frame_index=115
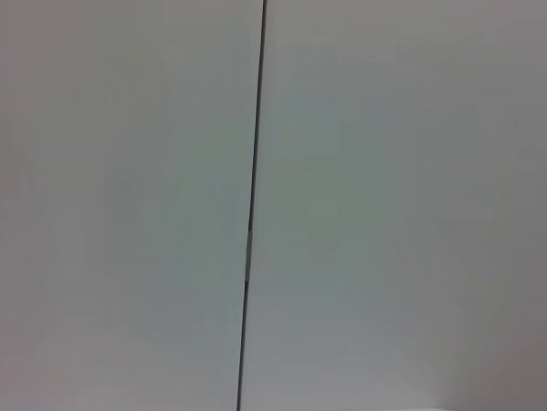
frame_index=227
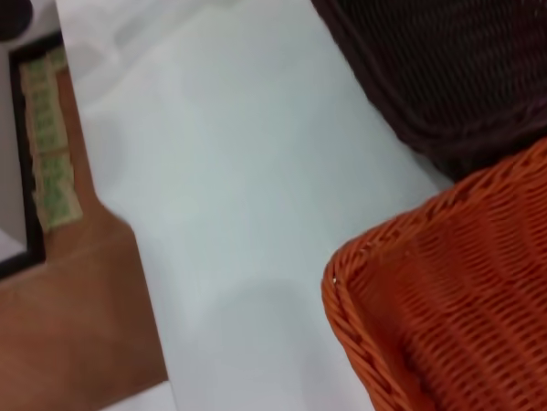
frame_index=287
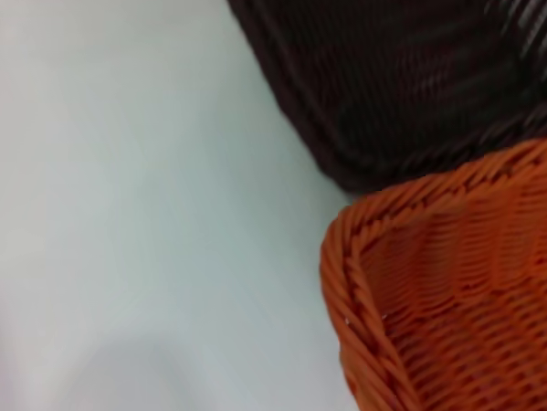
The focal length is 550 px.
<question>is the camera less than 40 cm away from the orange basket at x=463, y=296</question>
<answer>yes</answer>
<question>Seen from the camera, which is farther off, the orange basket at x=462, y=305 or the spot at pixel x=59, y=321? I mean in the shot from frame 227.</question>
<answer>the spot at pixel x=59, y=321</answer>
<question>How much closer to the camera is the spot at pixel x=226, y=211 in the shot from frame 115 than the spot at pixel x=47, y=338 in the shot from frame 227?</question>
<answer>70.4 cm</answer>
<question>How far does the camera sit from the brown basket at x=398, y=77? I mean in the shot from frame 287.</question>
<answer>37.1 cm</answer>
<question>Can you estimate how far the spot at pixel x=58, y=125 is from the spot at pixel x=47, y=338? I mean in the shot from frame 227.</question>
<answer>69.1 cm</answer>
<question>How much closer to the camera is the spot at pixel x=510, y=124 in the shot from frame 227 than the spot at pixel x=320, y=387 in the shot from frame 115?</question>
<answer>26.4 cm</answer>
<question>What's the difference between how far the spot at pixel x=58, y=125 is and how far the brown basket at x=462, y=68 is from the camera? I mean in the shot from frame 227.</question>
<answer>119.2 cm</answer>
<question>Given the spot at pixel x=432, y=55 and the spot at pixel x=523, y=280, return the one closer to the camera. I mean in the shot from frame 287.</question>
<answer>the spot at pixel x=523, y=280</answer>
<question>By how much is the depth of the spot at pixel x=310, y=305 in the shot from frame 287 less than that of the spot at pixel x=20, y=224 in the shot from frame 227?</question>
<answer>112.8 cm</answer>
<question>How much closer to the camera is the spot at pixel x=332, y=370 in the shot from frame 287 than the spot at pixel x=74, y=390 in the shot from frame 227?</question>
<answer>84.4 cm</answer>
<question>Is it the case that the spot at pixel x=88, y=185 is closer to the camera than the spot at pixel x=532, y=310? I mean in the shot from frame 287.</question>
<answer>no</answer>
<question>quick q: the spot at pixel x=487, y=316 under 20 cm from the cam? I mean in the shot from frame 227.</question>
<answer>no</answer>
